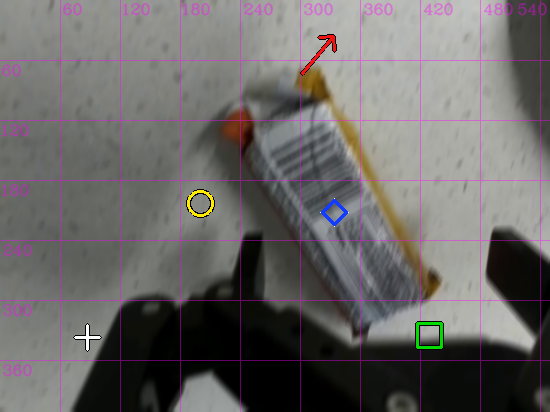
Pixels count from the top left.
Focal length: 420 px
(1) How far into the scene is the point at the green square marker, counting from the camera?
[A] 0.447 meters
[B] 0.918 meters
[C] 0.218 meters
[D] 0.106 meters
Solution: C
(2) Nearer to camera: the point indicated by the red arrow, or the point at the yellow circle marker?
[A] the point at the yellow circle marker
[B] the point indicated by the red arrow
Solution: B
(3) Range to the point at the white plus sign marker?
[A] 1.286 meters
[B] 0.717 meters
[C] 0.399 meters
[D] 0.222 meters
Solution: D
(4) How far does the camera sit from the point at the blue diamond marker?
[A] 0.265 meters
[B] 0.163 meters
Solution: B
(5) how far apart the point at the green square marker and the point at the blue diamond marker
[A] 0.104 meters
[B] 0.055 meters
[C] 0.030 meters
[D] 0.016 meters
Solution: A
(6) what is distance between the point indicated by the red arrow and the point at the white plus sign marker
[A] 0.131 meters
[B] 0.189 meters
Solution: B
